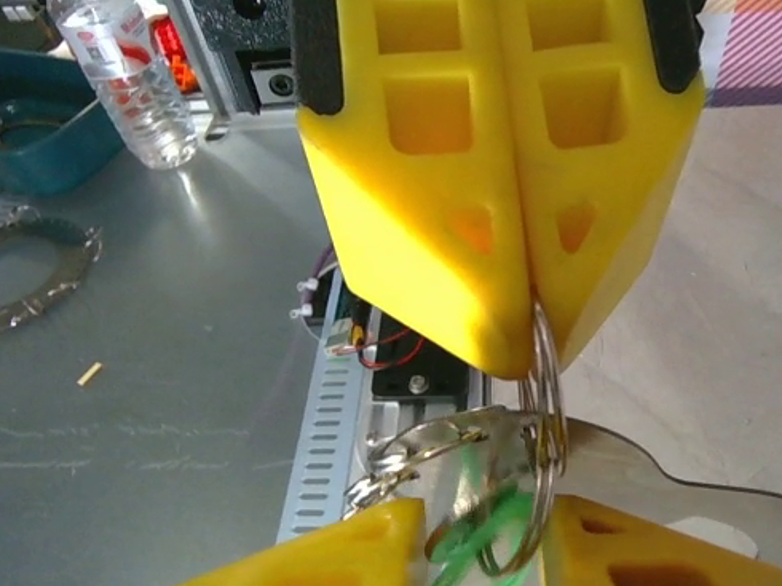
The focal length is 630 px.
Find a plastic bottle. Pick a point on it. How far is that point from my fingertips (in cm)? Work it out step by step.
Where the fingertips would meet: at (482, 532), depth ≈ 9.3 cm
Plastic bottle: at (94, 13), depth ≈ 54.5 cm
Ahead = object depth − fingertip depth = 54.5 − 9.3 = 45.2 cm
Right of the fingertips ≈ -33.3 cm
Down from the fingertips ≈ -28.3 cm
Straight-line distance = √(ahead² + right² + down²) = √(45.2² + (-33.3)² + (-28.3)²) = 62.9 cm
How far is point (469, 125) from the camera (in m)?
0.078
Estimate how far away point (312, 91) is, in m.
0.075
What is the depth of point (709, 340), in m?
0.472
